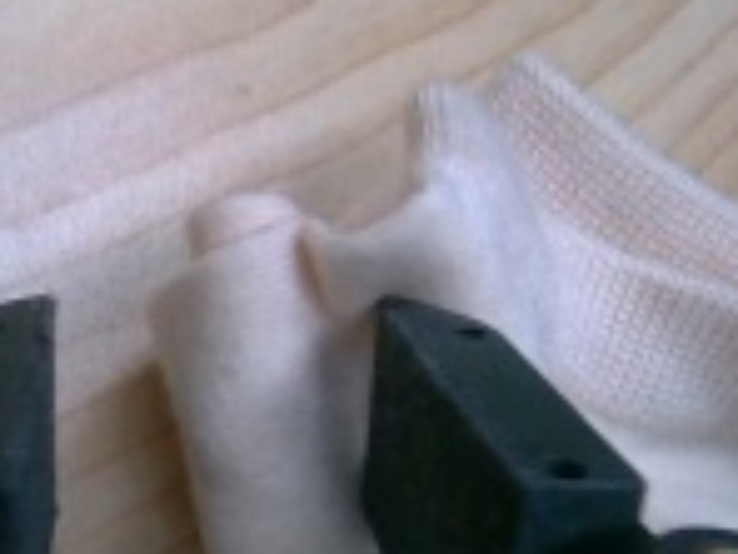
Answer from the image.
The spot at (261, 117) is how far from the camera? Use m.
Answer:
0.146
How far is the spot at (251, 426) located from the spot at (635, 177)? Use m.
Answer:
0.046
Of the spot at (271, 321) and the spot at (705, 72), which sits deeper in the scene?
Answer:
spot at (705, 72)
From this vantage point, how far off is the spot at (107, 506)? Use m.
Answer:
0.110
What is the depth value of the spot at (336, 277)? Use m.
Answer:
0.101
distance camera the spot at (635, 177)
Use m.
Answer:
0.115
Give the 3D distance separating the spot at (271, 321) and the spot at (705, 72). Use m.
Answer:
0.130
